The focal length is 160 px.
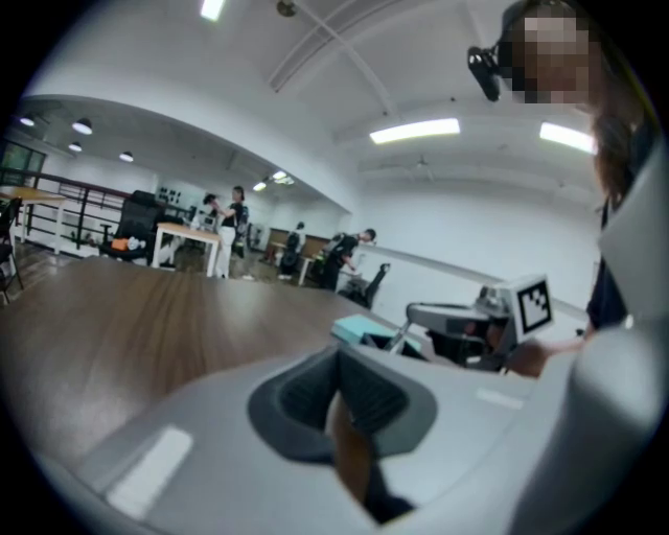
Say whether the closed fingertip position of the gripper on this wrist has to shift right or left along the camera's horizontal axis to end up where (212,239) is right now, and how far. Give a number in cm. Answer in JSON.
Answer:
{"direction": "left", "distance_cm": 154.6}

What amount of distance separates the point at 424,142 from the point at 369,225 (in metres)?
2.031

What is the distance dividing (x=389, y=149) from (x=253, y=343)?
362.8cm

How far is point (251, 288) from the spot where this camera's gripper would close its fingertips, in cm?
59.4

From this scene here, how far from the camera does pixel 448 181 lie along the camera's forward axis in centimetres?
244.2

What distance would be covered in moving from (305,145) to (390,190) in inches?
80.66

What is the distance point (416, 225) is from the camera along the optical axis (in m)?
2.828

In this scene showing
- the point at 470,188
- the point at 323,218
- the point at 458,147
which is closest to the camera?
the point at 458,147

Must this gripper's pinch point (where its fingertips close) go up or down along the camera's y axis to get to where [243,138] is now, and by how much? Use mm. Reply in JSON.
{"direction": "up", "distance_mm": 2000}

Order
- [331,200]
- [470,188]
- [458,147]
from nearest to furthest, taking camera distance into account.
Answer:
1. [458,147]
2. [470,188]
3. [331,200]

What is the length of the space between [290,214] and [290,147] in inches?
139.93

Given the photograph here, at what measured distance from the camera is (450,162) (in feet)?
6.678

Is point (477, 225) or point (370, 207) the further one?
point (370, 207)

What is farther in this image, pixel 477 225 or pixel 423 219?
pixel 423 219

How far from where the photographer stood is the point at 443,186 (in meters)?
2.510

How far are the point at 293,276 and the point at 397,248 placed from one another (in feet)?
9.123

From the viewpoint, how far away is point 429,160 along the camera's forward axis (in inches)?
90.15

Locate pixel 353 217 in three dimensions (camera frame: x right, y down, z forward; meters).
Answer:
(0.431, -1.210, 3.765)

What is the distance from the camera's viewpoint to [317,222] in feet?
16.096

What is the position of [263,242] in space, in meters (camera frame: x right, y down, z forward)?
(-2.856, -0.950, 5.869)

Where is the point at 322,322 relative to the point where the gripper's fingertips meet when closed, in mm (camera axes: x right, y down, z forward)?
(-56, 140, 419)

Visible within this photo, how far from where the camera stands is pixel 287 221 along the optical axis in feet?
18.884

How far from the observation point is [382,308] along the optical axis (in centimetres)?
310.3

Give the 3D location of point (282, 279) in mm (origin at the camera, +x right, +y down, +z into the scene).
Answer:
(-1342, 317, 3826)

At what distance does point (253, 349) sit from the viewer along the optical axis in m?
0.276

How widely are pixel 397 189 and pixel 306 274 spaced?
3240 mm
